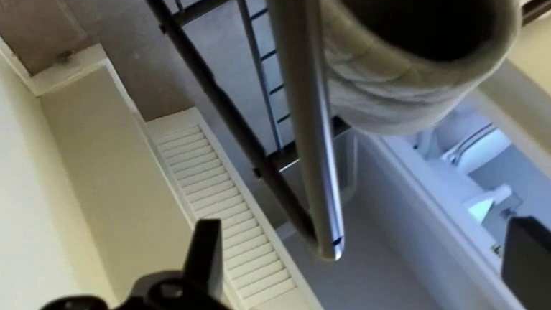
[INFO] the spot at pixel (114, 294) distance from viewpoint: 4 ft
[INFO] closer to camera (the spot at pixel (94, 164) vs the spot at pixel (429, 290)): The spot at pixel (94, 164)
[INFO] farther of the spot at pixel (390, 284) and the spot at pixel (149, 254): The spot at pixel (390, 284)
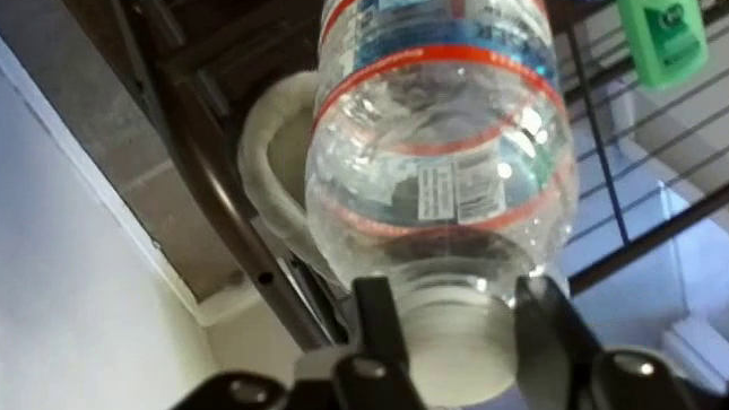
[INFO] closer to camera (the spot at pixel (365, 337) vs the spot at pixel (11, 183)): The spot at pixel (365, 337)
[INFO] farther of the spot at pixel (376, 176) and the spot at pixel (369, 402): The spot at pixel (376, 176)
